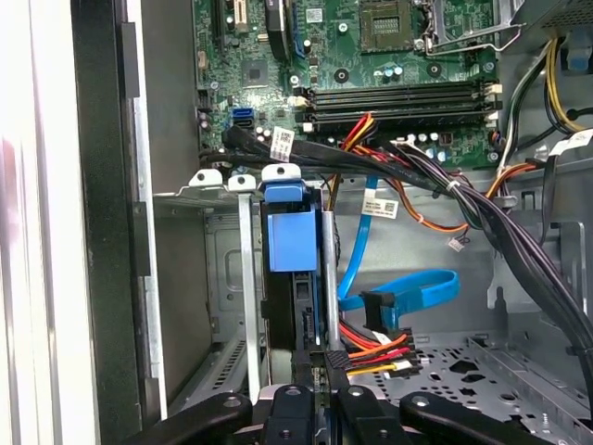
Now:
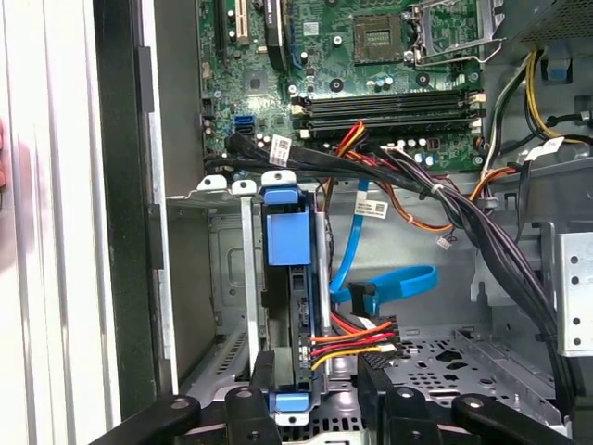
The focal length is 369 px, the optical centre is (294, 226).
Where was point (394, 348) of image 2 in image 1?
[409, 364]
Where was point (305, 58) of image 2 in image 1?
[308, 47]
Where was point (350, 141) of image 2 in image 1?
[358, 134]
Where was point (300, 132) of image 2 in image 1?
[303, 125]
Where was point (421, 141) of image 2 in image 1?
[432, 135]
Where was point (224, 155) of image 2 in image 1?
[221, 150]
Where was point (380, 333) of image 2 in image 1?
[395, 348]
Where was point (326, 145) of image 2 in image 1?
[331, 139]
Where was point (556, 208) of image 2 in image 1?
[584, 207]
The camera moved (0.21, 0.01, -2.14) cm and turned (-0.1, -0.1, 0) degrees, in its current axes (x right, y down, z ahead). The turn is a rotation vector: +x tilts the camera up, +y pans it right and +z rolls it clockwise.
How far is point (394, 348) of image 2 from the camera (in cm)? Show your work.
Same point in image 1: (409, 364)
Lens distortion: small
Corrected for the turn = (409, 364) rotated by (0.1, 0.1, 0) degrees = (410, 363)
Parallax in x = 410 − 394 = 16 px
Pixels from centre = 410 − 294 = 116 px
Depth = (focal length × move right − pixels from centre × move ahead) / parallax = (369 × 0.21 − 116 × (-2.14)) / 16 = (77.49 − (-248.24)) / 16 = 325.73 / 16 = 20.4 cm
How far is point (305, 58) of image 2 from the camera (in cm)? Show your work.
Same point in image 1: (308, 47)
Lens distortion: small
Corrected for the turn = (308, 47) rotated by (0.1, 0.1, 0) degrees = (309, 46)
Parallax in y = 46 − 58 = -12 px
Pixels from centre = 46 − 226 = -180 px
Depth = (focal length × move down − pixels from centre × move ahead) / parallax = (369 × 0.01 − (-180) × (-2.14)) / (-12) = (3.69 − 385.2) / (-12) = -381.51 / (-12) = 31.8 cm
